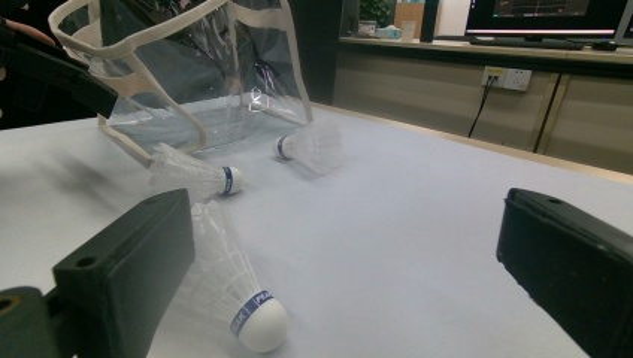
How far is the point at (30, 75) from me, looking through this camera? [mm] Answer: 256mm.
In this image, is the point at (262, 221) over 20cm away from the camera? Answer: Yes.
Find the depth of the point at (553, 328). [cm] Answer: 17.7cm.
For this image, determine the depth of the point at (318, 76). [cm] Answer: 121.3cm.
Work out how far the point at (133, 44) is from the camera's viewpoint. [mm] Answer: 269mm.
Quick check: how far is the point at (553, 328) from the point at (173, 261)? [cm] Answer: 20.2cm.
